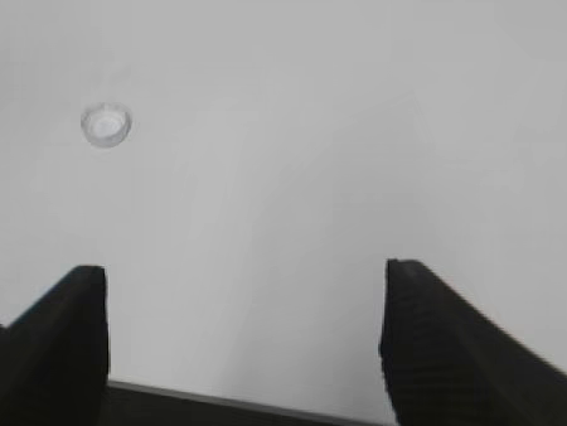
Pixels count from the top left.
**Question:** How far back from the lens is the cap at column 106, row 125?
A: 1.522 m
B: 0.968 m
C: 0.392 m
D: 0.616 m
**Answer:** C

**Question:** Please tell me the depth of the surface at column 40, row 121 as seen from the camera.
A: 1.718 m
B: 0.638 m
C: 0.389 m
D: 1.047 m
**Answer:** C

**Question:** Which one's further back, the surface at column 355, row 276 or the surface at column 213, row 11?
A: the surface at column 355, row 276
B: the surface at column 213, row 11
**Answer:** B

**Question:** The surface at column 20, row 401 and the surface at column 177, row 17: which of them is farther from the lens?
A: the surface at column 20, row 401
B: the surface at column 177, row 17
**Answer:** B

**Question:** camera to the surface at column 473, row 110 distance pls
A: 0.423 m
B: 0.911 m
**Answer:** A

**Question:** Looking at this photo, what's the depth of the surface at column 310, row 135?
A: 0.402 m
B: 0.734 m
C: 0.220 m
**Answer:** A

